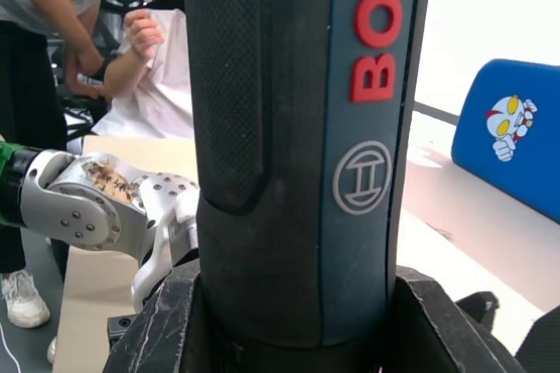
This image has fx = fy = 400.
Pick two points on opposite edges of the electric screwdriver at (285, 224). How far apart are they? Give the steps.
Physical span: about 3.4 cm
Edge pixels: (198, 224), (397, 224)
Apparent span = 397 - 198 = 199 px
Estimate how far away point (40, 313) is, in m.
1.286
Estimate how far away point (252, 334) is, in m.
0.070
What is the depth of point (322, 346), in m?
0.069
